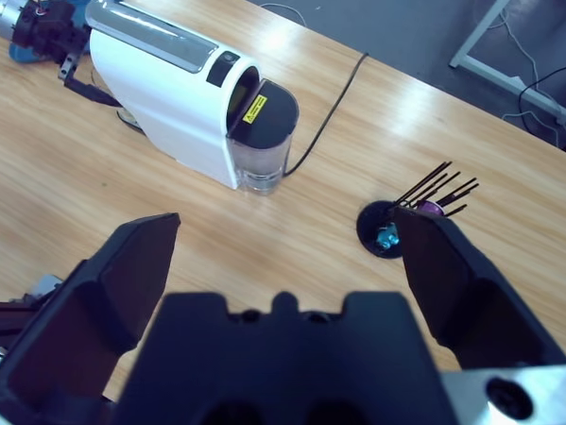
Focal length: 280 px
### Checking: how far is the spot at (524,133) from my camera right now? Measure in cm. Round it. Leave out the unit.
60

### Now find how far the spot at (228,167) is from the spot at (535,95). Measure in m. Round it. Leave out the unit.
1.98

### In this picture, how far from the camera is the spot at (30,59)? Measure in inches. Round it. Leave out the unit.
23

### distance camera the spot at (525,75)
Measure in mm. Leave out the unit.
1694

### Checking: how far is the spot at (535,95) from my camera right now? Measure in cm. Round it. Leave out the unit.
157

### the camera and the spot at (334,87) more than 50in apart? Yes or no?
no

